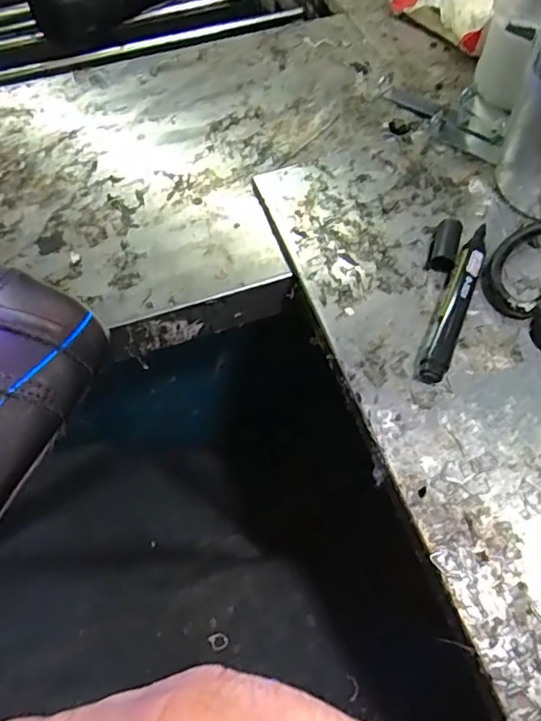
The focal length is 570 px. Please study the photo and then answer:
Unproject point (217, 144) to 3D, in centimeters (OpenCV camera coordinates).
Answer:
(-4.3, -17.7, 46.9)

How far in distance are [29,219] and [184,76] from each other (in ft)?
0.679

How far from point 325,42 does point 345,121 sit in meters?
0.122

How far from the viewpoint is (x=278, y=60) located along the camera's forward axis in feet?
1.741

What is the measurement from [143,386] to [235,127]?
0.826 feet

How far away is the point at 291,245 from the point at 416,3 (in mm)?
302

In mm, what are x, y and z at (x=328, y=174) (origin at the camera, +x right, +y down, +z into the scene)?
(44, -141, 436)

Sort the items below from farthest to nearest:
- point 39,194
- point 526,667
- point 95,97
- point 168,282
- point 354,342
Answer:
1. point 95,97
2. point 39,194
3. point 168,282
4. point 354,342
5. point 526,667

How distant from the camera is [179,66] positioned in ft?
1.749

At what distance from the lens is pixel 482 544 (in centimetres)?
29.8

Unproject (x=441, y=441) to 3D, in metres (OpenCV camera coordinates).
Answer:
(0.097, 0.046, 0.326)

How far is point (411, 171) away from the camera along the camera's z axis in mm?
435

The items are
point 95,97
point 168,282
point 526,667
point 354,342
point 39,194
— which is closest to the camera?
point 526,667

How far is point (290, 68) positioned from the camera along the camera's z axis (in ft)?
1.720

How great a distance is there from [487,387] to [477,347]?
27 mm

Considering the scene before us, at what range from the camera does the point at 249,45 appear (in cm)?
54.4

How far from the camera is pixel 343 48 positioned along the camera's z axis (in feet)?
1.769

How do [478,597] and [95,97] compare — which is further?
[95,97]

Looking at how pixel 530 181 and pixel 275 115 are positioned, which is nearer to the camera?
pixel 530 181

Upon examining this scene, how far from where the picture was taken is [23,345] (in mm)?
217

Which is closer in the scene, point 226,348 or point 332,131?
point 332,131

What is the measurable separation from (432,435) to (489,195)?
0.665 feet

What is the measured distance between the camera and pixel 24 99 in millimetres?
514
